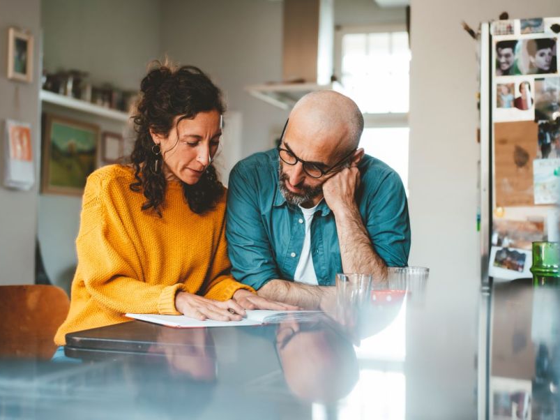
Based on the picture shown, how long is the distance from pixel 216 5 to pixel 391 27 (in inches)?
74.3

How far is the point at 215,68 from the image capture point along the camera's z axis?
7.23m

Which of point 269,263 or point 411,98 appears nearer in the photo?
point 269,263

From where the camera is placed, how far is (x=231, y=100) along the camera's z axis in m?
7.13

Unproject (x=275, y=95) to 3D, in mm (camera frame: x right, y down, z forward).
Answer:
(-37, -864, 5102)

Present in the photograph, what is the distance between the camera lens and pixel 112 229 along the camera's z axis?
1.63 m

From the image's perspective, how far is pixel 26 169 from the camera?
386cm

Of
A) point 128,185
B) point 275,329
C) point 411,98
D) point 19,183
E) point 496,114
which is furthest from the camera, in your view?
point 19,183

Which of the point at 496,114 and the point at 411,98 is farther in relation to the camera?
the point at 411,98

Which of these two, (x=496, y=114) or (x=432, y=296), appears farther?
(x=496, y=114)

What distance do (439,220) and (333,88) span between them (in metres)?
2.13

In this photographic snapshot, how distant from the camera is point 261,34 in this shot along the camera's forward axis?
7.08 meters

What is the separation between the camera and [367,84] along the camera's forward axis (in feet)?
22.7

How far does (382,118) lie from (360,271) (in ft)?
16.6

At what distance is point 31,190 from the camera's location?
13.0 ft

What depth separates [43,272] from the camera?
4441 millimetres

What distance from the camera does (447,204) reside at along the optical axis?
10.4ft

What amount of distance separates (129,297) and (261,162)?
698 mm

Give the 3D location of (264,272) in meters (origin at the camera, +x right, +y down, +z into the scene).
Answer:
(-0.04, 0.17, 1.83)

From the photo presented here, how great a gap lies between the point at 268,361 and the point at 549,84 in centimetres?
224

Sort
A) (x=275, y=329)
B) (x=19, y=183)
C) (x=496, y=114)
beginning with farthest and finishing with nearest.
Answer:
(x=19, y=183) → (x=496, y=114) → (x=275, y=329)

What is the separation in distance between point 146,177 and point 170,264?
237 mm

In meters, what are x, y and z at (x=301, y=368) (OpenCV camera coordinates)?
(0.02, 0.15, 0.65)
